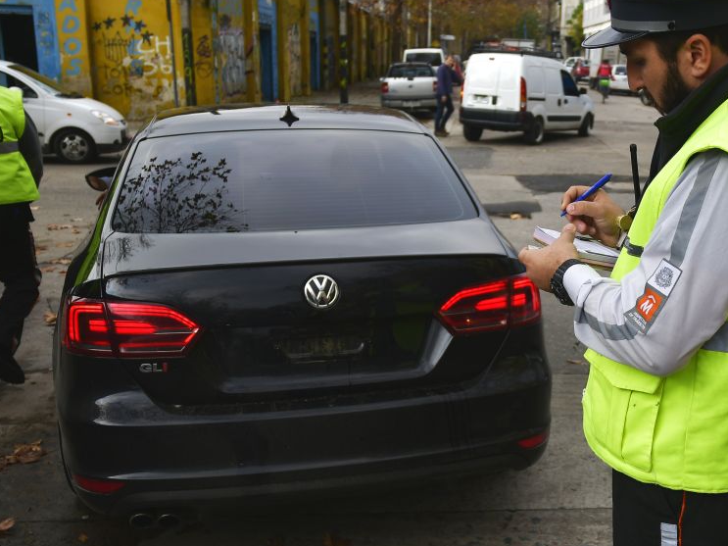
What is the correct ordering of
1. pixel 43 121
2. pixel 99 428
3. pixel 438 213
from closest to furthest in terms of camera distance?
1. pixel 99 428
2. pixel 438 213
3. pixel 43 121

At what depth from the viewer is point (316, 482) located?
121 inches

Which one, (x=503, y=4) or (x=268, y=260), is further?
(x=503, y=4)

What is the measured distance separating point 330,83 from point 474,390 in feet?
128

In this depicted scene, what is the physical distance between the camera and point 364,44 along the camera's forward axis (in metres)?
51.8

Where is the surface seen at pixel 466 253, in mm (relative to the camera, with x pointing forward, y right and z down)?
(3236, 361, -68)

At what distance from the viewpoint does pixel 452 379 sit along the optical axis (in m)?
3.19

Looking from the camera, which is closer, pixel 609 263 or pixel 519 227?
pixel 609 263

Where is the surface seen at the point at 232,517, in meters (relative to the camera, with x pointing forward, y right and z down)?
(3.72, -0.54, 1.00)

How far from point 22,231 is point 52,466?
160 cm

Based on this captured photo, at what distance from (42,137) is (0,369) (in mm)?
10325

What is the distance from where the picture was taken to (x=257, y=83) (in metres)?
28.0

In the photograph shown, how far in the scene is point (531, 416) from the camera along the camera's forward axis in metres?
3.34

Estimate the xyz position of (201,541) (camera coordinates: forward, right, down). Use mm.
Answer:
(3548, -634, 1047)

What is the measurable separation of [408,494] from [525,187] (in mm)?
9953

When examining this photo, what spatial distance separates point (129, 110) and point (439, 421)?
20.1 meters

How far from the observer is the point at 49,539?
11.6ft

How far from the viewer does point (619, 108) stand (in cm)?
3536

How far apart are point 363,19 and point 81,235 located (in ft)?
143

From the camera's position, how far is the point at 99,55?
2166cm

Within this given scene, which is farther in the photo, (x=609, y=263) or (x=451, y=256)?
(x=451, y=256)

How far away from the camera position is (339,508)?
3784 millimetres

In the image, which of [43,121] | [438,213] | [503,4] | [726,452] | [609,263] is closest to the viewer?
[726,452]
